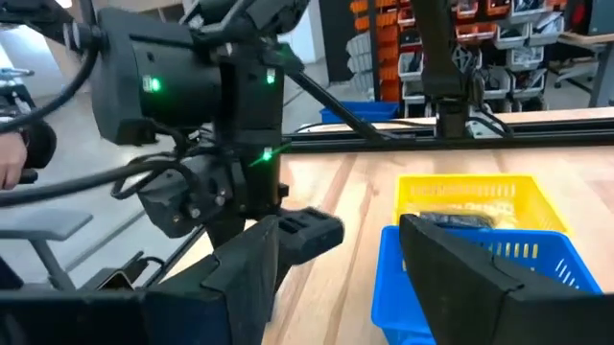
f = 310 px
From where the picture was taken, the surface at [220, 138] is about 0.231 m away.
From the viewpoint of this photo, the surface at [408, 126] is 0.701 m away.
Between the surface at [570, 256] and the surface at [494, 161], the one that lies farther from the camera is the surface at [494, 161].
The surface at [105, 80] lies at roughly 0.174 m from the camera.
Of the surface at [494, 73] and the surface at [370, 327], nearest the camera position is the surface at [370, 327].
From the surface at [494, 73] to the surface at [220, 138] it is 2.113 m.
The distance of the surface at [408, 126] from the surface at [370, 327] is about 0.517 m.
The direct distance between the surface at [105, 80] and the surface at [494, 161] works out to 0.533 m.
